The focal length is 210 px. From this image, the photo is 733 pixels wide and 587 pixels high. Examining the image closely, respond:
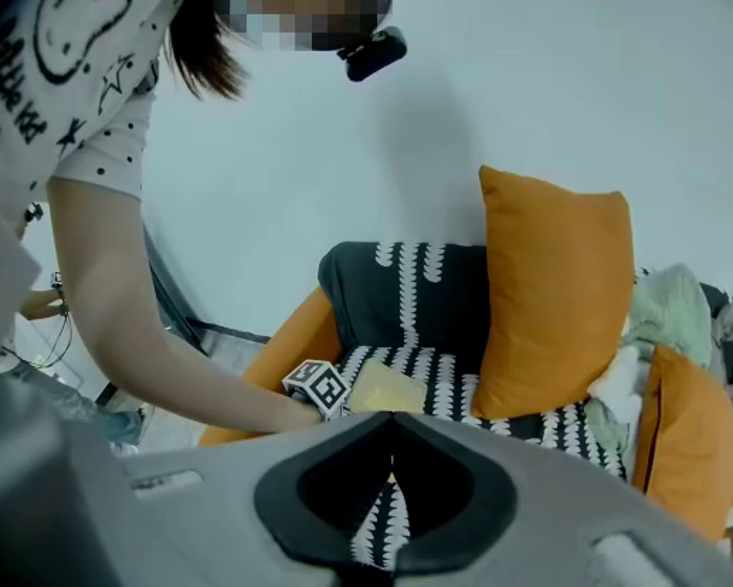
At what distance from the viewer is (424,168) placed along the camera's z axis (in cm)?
43.9

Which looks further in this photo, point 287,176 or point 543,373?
point 287,176

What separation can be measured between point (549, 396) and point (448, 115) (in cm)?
62.1

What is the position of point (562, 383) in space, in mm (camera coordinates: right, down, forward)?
(385, 179, 303)

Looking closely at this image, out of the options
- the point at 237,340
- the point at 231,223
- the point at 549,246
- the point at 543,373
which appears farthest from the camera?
the point at 237,340

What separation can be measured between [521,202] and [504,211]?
3.3 cm

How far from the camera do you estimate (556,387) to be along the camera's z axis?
0.31 meters

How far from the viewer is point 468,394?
44.0cm

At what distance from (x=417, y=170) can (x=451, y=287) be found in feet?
0.94

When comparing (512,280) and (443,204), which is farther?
(443,204)

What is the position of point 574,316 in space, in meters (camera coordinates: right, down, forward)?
(0.360, 0.037, 0.272)

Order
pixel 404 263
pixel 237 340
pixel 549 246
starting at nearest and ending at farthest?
pixel 549 246, pixel 404 263, pixel 237 340

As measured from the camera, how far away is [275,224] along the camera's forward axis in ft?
2.19

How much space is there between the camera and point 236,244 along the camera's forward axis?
786 millimetres

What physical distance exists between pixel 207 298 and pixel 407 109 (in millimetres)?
1305

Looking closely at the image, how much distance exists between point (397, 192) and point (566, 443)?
2.261ft

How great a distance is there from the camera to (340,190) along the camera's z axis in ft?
1.76

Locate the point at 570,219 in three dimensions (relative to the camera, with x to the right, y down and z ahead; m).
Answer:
(0.338, -0.133, 0.259)

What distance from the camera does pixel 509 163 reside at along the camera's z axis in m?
0.36

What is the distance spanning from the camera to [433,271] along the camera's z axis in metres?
0.51

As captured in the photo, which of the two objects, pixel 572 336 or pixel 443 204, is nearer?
pixel 572 336

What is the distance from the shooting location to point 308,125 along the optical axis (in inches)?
18.15

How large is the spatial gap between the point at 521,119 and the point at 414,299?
483 millimetres
